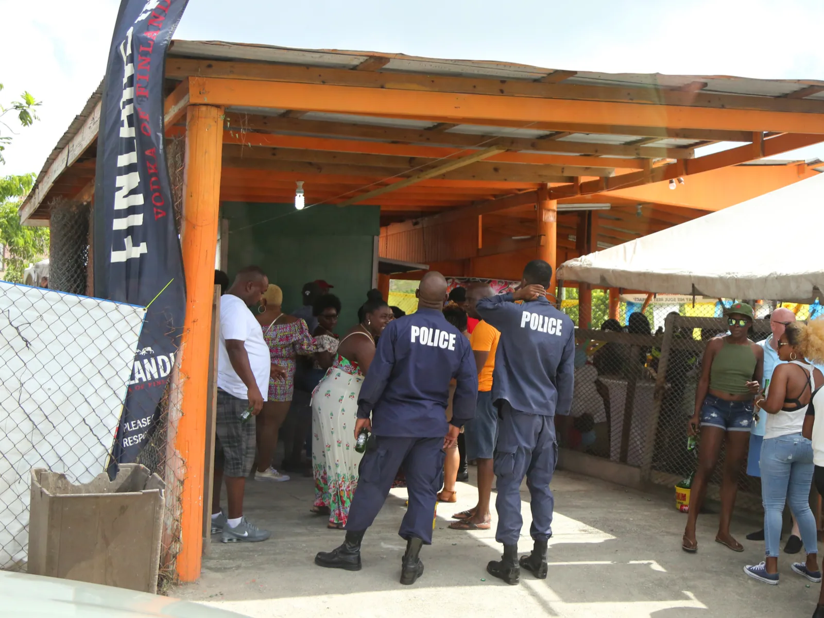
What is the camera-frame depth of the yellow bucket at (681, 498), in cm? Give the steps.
Edge pixels: (682, 487), (682, 512)
Real span parallel to the image plane ≈ 23.0 cm
Apparent span = 512 − 487 = 25 px
Focal length ≈ 800 px
Depth = focal length × real span ÷ apparent span = 800 × 23.0 ÷ 25 = 736.0 cm
